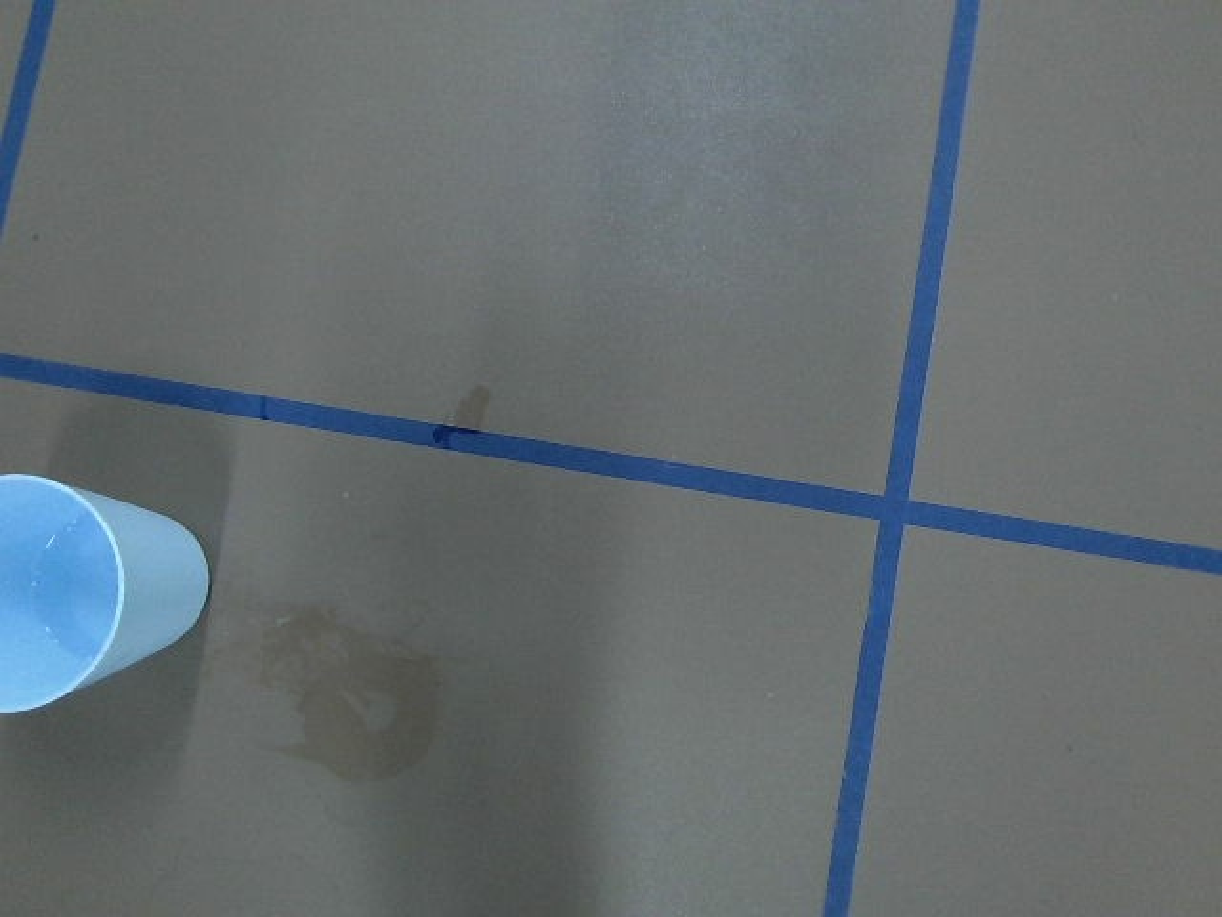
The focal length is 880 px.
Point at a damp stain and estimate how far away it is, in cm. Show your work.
Pixel: (363, 692)
Edge pixels: (260, 658), (431, 740)
Apparent size = √((431 - 260)² + (740 - 658)²) = 190 px
Actual size ≈ 7.9 cm
Distance = focal length × actual size / apparent size = 880 × 7.9 / 190 = 36.6 cm
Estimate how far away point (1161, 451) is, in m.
0.362
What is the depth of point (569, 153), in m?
0.375
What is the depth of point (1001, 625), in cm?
35.9
